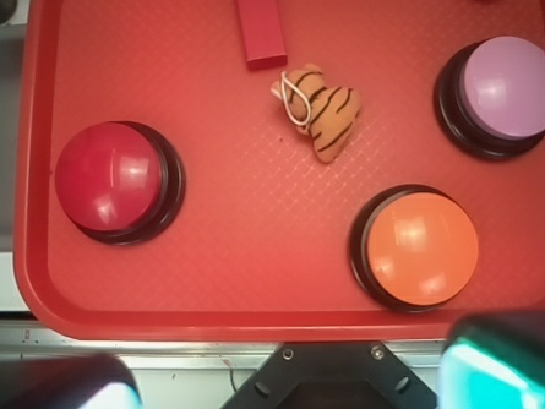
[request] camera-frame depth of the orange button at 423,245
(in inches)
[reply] around 9.7 inches
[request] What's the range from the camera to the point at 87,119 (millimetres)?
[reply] around 302 millimetres
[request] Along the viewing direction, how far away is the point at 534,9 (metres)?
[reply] around 0.298 metres
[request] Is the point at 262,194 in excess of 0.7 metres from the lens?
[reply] no
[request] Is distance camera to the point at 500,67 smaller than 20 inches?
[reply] yes
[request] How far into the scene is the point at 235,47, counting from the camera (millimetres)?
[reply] around 304 millimetres
